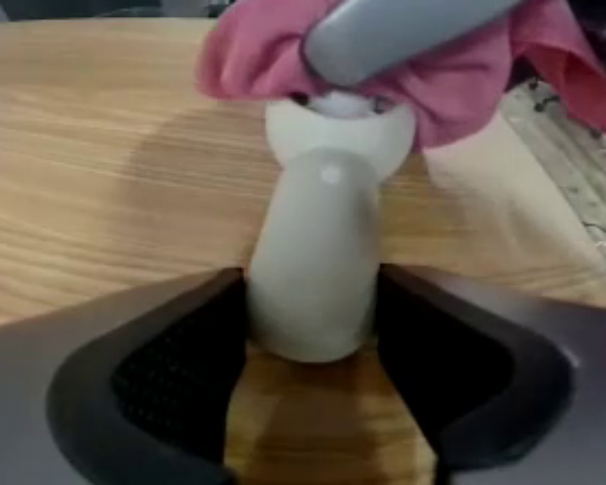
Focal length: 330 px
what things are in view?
Black-padded gripper fingers, a whitish handle-like object, a pink cloth, a grey rounded part and a wood-grain tabletop.
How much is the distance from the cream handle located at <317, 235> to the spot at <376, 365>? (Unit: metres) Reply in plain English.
I'd say 0.048 m.
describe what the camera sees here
A wrist view of a gripper closed around a whitish rounded handle over a wood-grain table, with a pink cloth and a grey part just beyond it.
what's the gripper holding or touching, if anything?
a whitish, rounded handle-like object
